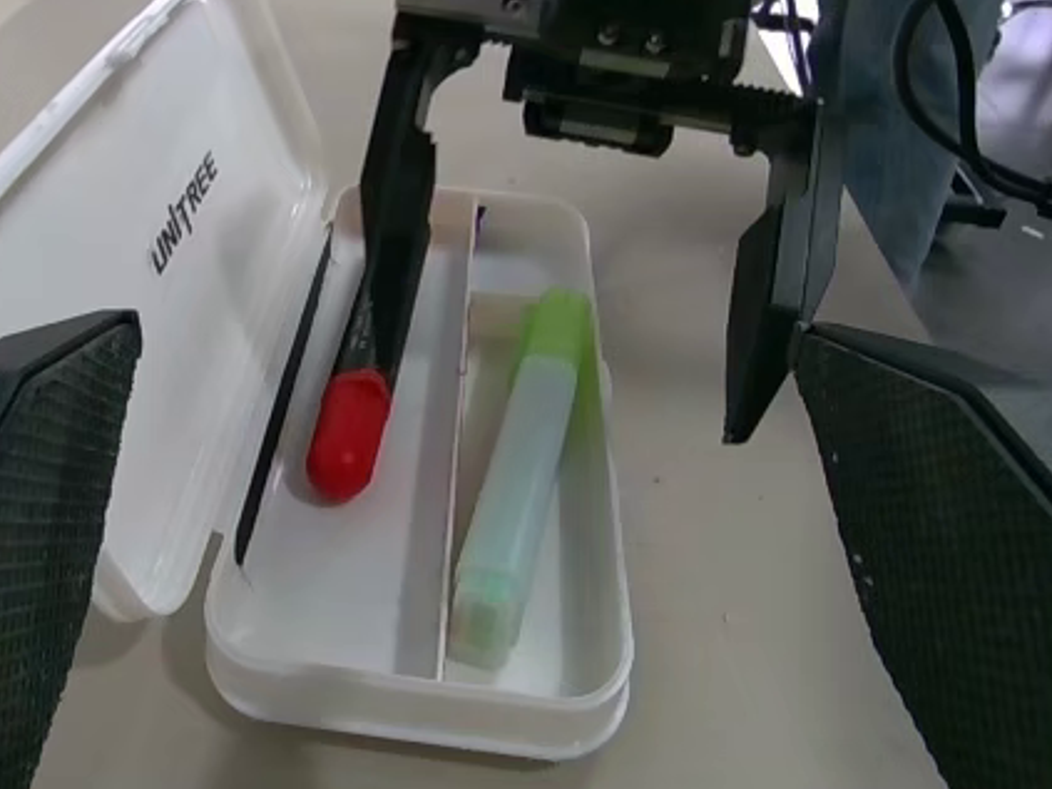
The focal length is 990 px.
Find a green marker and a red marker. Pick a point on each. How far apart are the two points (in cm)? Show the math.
Green marker: pixel (511, 469), depth ≈ 23.6 cm
Red marker: pixel (346, 429), depth ≈ 24.0 cm
Gap across the image ≈ 4.1 cm
Depth gap = 24.0 - 23.6 = 0.4 cm
Distance = √(gap across the image² + depth gap²) = √(4.1² + 0.4²) = 4.1 cm
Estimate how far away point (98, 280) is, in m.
0.194
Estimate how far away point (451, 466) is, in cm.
24.9
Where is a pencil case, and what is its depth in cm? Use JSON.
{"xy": [113, 222], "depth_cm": 20.3}
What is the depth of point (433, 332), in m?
0.297
